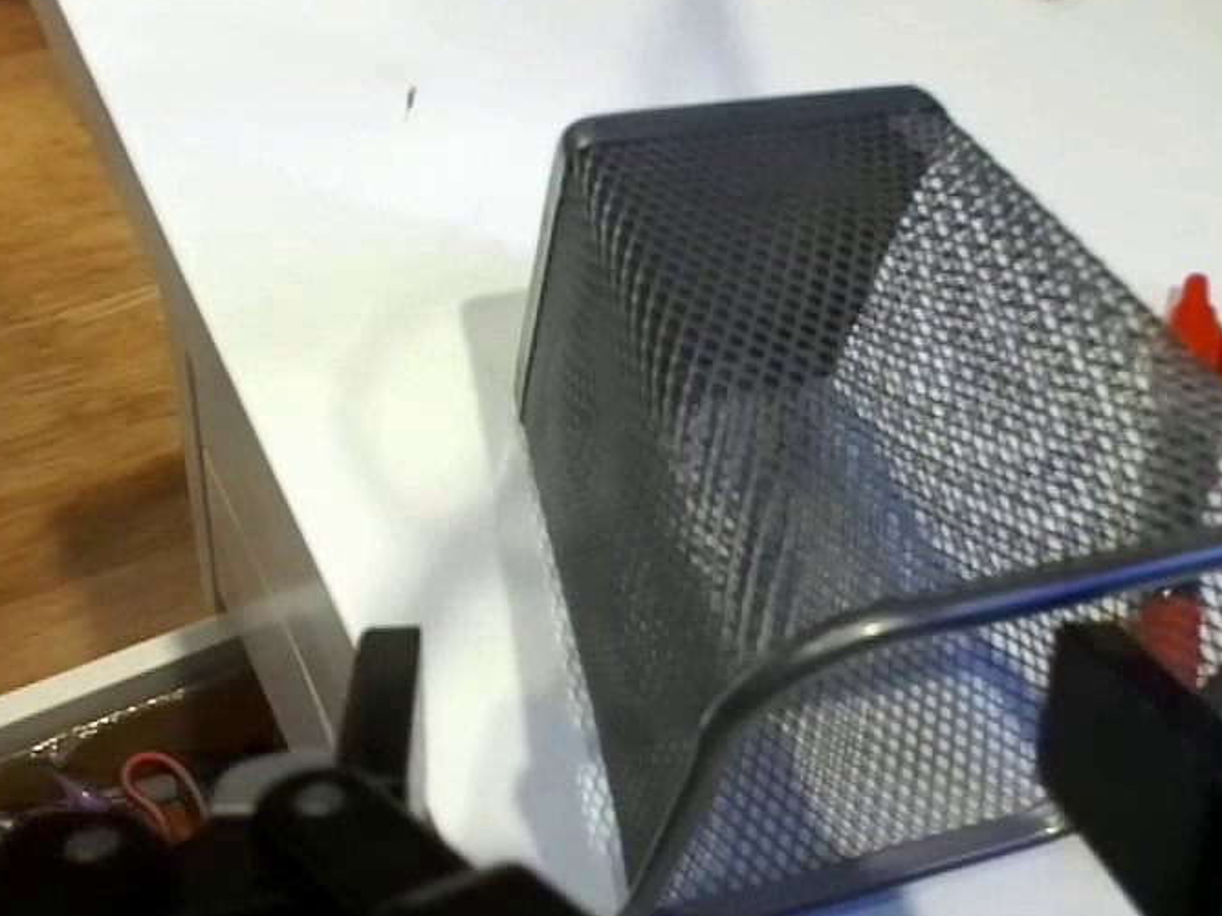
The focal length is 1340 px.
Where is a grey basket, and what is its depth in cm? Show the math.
Pixel: (896, 316)
Opposite edges: (895, 90), (1041, 838)
Apparent size = sqrt((1041 - 895)^2 + (838 - 90)^2) = 762 px
Actual size: about 13.5 cm
Depth = focal length * actual size / apparent size = 1340 * 13.5 / 762 = 23.7 cm
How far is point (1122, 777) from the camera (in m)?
0.144
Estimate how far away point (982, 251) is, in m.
0.215
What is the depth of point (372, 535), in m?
0.264
